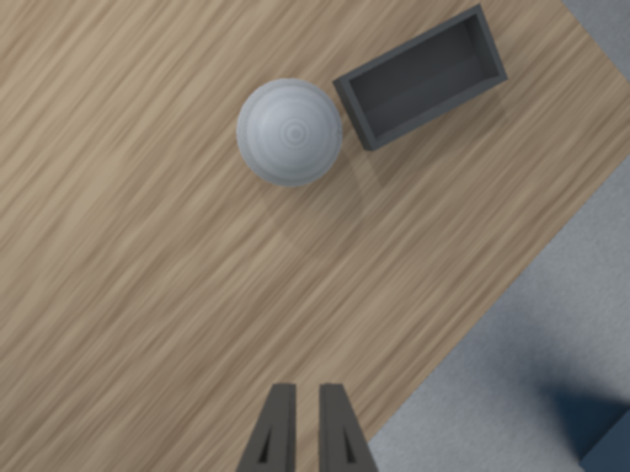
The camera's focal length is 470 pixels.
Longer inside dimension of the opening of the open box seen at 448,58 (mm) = 104
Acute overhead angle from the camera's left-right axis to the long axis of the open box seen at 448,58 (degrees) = 27
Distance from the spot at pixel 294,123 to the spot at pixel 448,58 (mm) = 151
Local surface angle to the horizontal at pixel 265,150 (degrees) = 37
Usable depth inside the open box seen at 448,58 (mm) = 22
